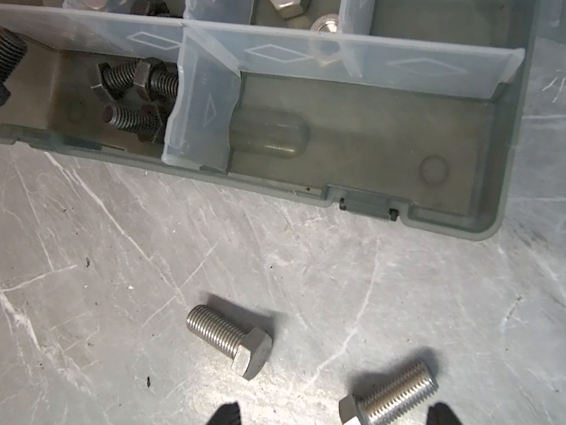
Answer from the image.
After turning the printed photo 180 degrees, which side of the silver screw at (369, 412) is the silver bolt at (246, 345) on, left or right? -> right
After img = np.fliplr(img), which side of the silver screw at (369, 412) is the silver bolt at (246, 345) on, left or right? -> right
